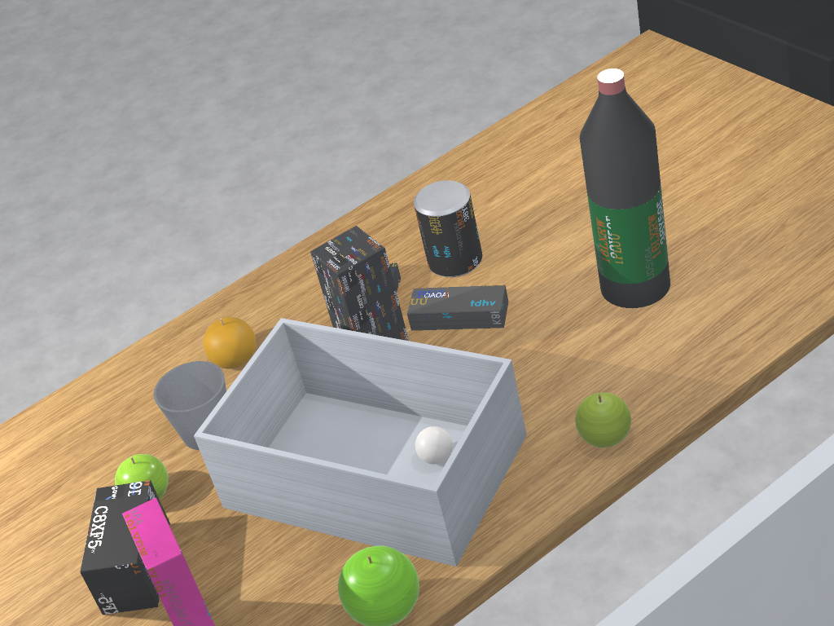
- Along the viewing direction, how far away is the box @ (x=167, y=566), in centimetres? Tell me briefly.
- Close to 141 centimeters.
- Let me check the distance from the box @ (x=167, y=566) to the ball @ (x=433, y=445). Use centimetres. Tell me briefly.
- About 36 centimeters, straight-line.
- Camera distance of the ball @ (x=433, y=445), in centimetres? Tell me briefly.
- 163 centimeters from the camera.
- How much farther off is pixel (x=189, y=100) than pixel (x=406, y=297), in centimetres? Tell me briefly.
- My estimate is 185 centimeters.
